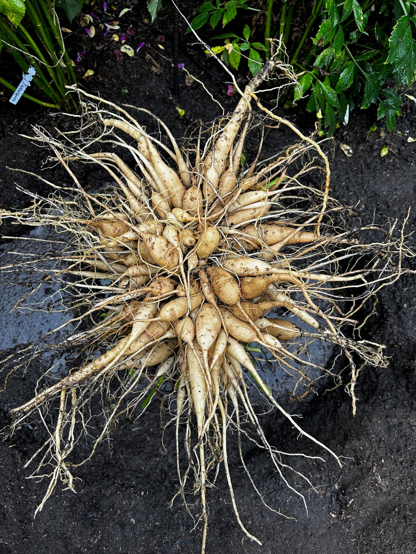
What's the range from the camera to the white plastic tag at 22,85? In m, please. The range from the camera to the white plastic tag at 22,85 is 0.799 metres.
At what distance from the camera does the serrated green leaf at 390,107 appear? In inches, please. Relative to the camera, the serrated green leaf at 390,107 sits at a depth of 32.3 inches.
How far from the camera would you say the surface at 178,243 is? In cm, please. The camera is separated from the surface at 178,243 by 69.6 centimetres.
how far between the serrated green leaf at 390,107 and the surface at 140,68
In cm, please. From the serrated green leaf at 390,107 to the surface at 140,68 it is 46.8 centimetres.
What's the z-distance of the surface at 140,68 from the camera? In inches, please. The surface at 140,68 sits 35.0 inches from the camera.
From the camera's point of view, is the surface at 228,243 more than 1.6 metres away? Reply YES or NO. NO
